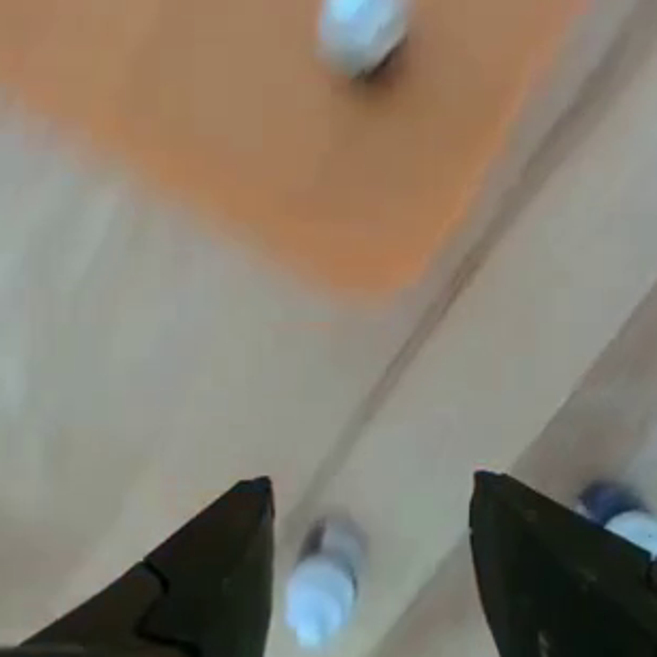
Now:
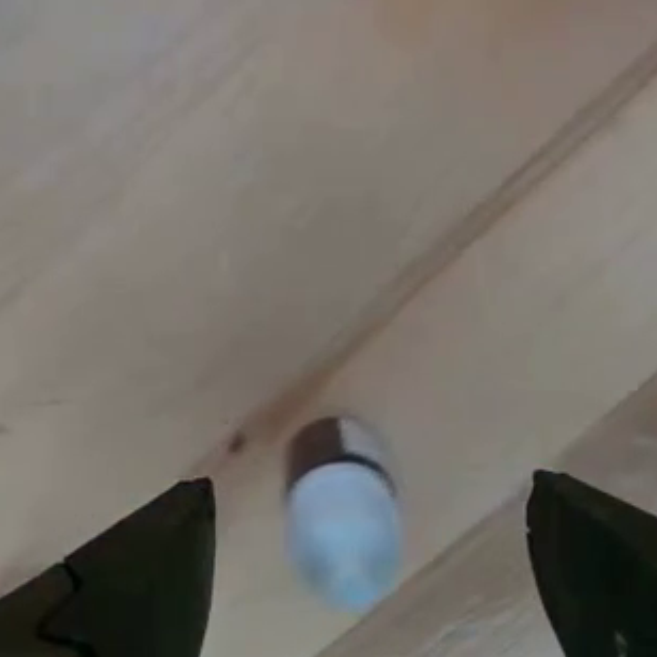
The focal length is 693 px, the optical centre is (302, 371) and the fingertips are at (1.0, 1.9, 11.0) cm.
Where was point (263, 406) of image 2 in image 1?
[286, 514]
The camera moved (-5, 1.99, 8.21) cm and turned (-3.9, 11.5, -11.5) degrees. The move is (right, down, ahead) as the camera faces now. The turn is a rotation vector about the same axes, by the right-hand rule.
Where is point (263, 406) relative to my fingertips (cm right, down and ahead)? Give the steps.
Match in image 1: (286, 514)
Lens distortion: small
With the camera's turn undone = (286, 514) rotated by (3.9, -11.5, 11.5) degrees = (122, 449)
Disparity in x = 122 - 263 = -141 px
Pixels from centre = 122 - 302 = -180 px
Depth = (focal length · move right - pixels from centre · move ahead) / disparity = (693 · (-5) - (-180) · 8.21) / (-141) = (-3465 - (-1477.8)) / (-141) = -1987.2 / (-141) = 14.1 cm
Right of the camera = (x - centre x) · depth / focal length = (263 - 302) · 14.1 / 693 = -0.8 cm
Down from the camera = (y - centre y) · depth / focal length = (406 - 371) · 14.1 / 693 = 0.7 cm
From the fingertips = (right, down, depth) - fingertips = (-0.8, 0.7, 14.1) - (1.0, 1.9, 11.0) = (-1.8, -1.2, 3.1) cm
Between the fingers? no
